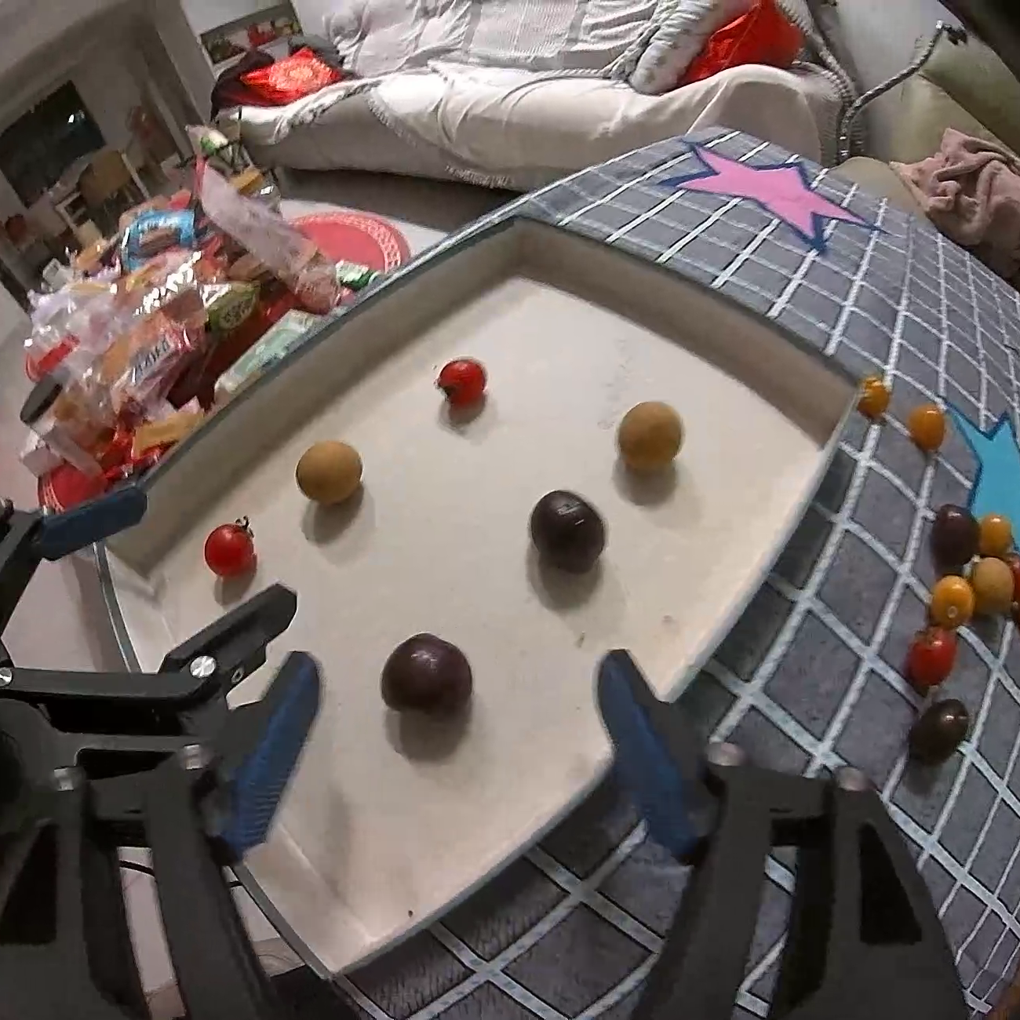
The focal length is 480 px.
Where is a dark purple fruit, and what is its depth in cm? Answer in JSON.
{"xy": [427, 674], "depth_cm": 13.8}
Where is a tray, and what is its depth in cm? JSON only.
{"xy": [400, 812], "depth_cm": 14.0}
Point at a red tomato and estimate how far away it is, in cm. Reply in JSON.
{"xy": [231, 547], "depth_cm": 18.1}
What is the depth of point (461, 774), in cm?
14.3
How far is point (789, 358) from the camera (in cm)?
16.7
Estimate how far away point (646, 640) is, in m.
0.15
